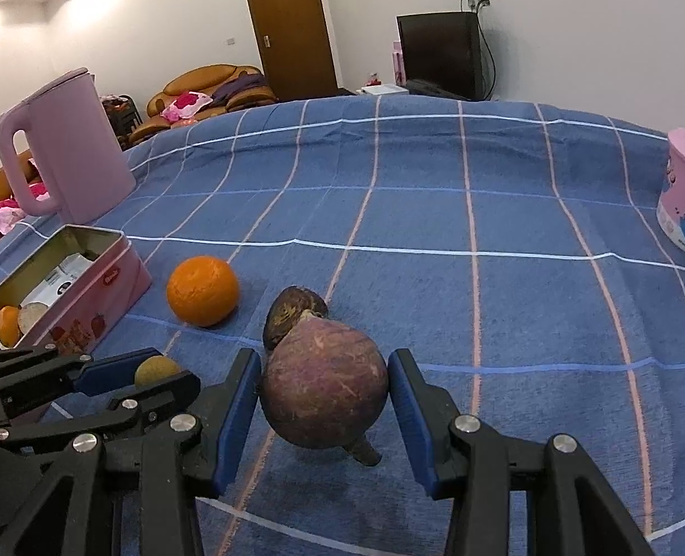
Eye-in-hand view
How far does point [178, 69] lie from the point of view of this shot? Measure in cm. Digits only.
322.8
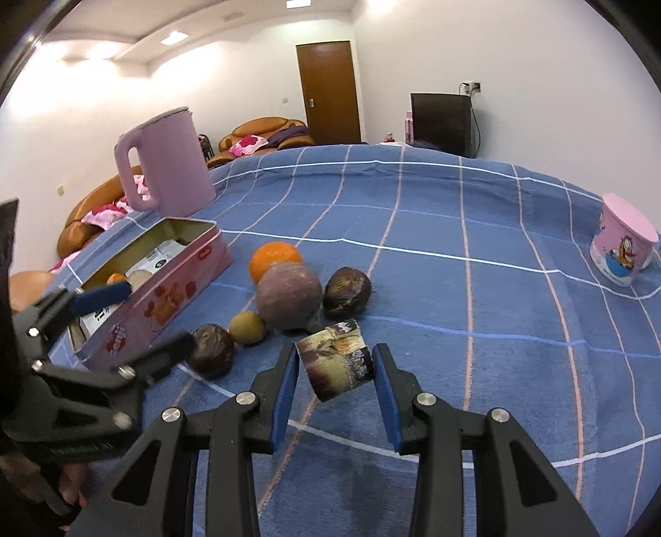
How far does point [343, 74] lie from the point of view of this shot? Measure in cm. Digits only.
312.1
